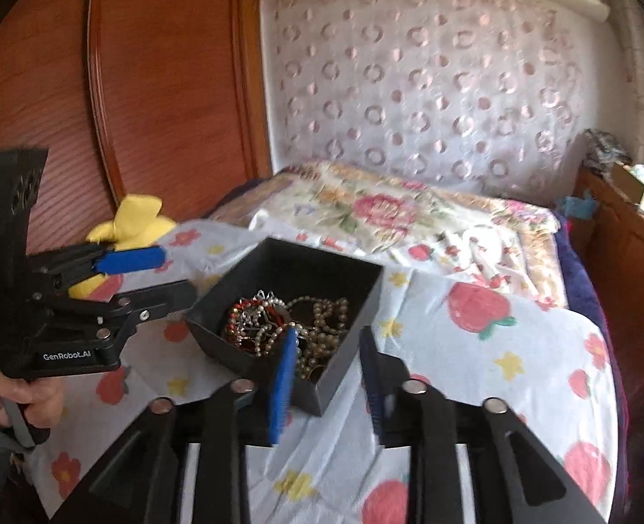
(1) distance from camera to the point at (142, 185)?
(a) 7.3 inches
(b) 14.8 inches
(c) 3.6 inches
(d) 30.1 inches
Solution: (d) 30.1 inches
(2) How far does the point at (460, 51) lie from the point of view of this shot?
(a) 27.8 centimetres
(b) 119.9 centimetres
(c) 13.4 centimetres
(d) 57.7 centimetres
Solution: (b) 119.9 centimetres
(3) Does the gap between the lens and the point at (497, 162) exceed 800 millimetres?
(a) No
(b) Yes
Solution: (b) Yes
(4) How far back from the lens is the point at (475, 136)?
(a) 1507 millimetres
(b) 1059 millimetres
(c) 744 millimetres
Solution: (a) 1507 millimetres
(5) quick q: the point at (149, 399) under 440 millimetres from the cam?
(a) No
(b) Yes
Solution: (b) Yes
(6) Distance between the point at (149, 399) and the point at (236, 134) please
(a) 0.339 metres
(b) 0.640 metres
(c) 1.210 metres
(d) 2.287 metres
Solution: (c) 1.210 metres
